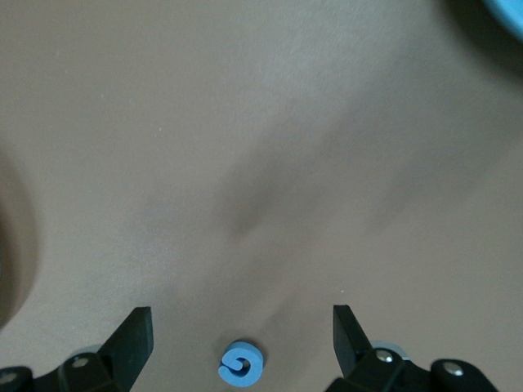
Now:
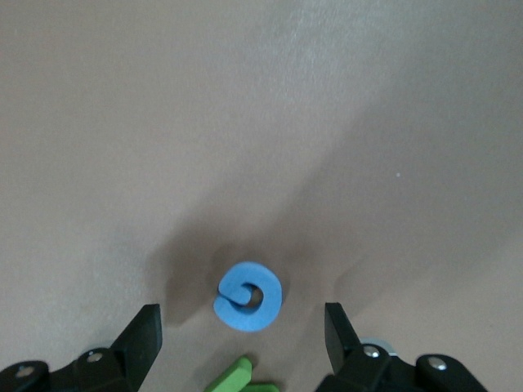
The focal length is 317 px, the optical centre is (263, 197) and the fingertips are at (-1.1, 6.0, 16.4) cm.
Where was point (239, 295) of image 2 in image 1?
[235, 365]
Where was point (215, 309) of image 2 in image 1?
[219, 373]
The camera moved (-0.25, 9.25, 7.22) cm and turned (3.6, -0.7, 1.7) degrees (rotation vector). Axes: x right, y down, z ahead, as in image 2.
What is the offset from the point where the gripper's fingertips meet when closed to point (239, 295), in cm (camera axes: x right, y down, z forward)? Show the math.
Match in image 1: (235, 365)
Lens distortion: small
Corrected for the turn = (235, 365) rotated by (-3.6, 0.7, -1.7) degrees = (243, 392)
Shift in y = 392 - 295 = 97 px
Pixels from centre = 392 - 197 = 195 px
Depth = (focal length × move down - pixels from centre × move ahead) / shift = (317 × 9.25 - 195 × 7.22) / 97 = (2932.25 - 1407.9) / 97 = 1524.35 / 97 = 15.7 cm
Right of the camera = (x - centre x) × depth / focal length = (239 - 263) × 15.7 / 317 = -1.2 cm
Down from the camera = (y - centre y) × depth / focal length = (295 - 197) × 15.7 / 317 = 4.9 cm
Offset = (right, down, depth) - fingertips = (-1.2, 4.9, 15.7) - (-1.1, 6.0, 16.4) = (-0.1, -1.1, -0.7) cm
Between the fingers? maybe
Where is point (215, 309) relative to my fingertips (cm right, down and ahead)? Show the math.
Match in image 1: (219, 373)
Lens distortion: small
Corrected for the turn = (219, 373) rotated by (-3.6, 0.7, -1.7) degrees = (227, 401)
Shift in y = 401 - 309 = 92 px
Pixels from centre = 401 - 197 = 204 px
Depth = (focal length × move down - pixels from centre × move ahead) / shift = (317 × 9.25 - 204 × 7.22) / 92 = (2932.25 - 1472.88) / 92 = 1459.37 / 92 = 15.9 cm
Right of the camera = (x - centre x) × depth / focal length = (215 - 263) × 15.9 / 317 = -2.4 cm
Down from the camera = (y - centre y) × depth / focal length = (309 - 197) × 15.9 / 317 = 5.6 cm
Offset = (right, down, depth) - fingertips = (-2.4, 5.6, 15.9) - (-1.1, 6.0, 16.4) = (-1.3, -0.4, -0.5) cm
Between the fingers? yes
